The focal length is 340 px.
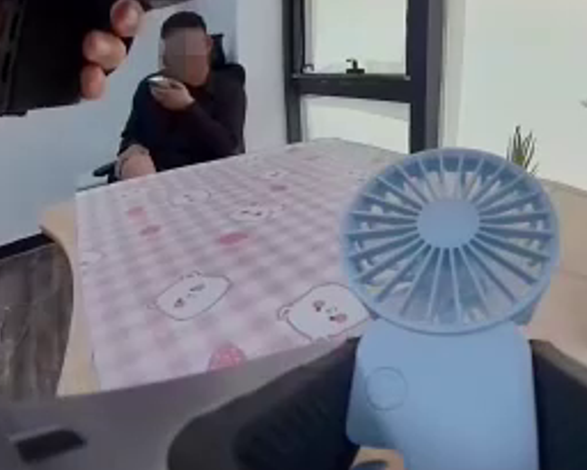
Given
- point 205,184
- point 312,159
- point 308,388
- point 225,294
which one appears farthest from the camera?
point 312,159

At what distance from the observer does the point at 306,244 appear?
486 mm

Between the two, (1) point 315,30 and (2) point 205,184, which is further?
(1) point 315,30

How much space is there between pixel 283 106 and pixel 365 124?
22.79 inches

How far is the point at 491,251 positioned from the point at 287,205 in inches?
21.27

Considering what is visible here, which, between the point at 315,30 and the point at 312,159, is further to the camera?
the point at 315,30

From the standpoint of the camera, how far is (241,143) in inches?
62.63

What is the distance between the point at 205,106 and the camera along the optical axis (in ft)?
4.921

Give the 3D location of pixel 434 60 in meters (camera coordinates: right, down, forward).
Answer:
(0.449, -0.604, 1.030)

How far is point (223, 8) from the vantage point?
1.709 metres

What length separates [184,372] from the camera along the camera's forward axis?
0.313 m

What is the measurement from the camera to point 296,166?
0.839 m

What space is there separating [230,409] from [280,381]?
0.046 feet

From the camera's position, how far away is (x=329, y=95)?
1613 millimetres

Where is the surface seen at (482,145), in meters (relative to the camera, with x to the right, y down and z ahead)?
(0.645, -0.309, 1.058)

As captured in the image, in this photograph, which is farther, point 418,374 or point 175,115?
point 175,115

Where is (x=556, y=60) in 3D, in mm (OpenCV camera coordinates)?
(726, -507, 716)

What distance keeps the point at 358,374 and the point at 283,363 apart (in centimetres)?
2.1

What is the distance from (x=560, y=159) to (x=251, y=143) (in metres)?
1.487

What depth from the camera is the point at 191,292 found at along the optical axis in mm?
422

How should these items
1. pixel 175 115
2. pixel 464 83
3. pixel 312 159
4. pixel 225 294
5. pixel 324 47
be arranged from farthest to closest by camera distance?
pixel 324 47 → pixel 175 115 → pixel 464 83 → pixel 312 159 → pixel 225 294

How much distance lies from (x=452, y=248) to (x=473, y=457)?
5.7 centimetres

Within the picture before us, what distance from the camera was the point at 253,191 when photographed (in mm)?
708
